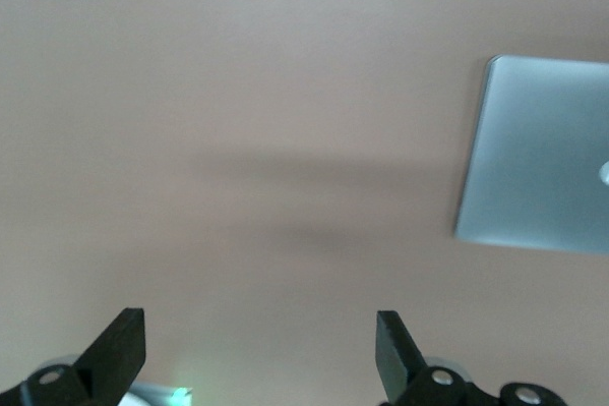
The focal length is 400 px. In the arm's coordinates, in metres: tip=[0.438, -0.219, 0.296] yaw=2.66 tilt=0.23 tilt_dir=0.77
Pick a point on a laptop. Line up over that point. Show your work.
Laptop: pixel (535, 192)
Where the gripper would land: (296, 145)
Offset right in the image ~ 0.269 m
Offset up in the image ~ -0.052 m
Image right, in the arm's axes = (cos(yaw), sin(yaw)) = (cos(2.66), sin(2.66)) = (-0.886, 0.463)
Image up, in the arm's axes = (-sin(yaw), cos(yaw)) = (-0.463, -0.886)
Move = offset right * image right + offset up * image up = 0.269 * (-0.886, 0.463) + (-0.052) * (-0.463, -0.886) = (-0.214, 0.171) m
Goal = tip + move = (0.438, -0.219) + (-0.214, 0.171) = (0.224, -0.048) m
Length of the move = sqrt((-0.214)**2 + 0.171**2) = 0.274 m
Lined up before the move (within 0.02 m)? 0.274 >= 0.02, so no
